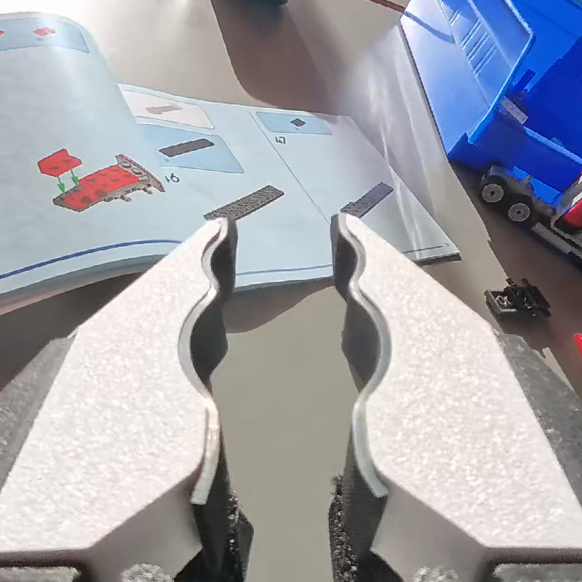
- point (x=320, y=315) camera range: 25.0 centimetres
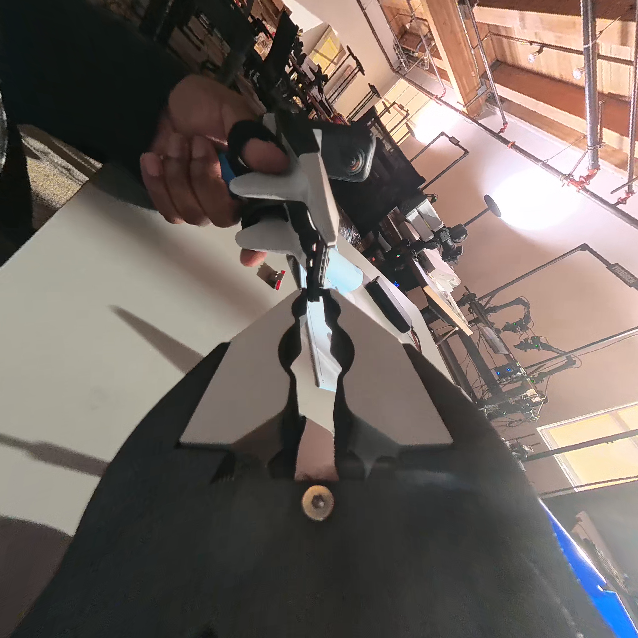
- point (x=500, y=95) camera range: 471.3 centimetres
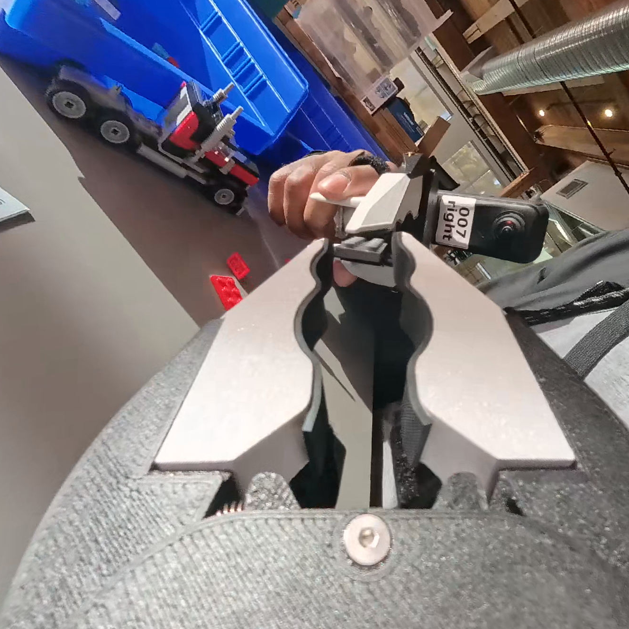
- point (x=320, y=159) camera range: 27.1 centimetres
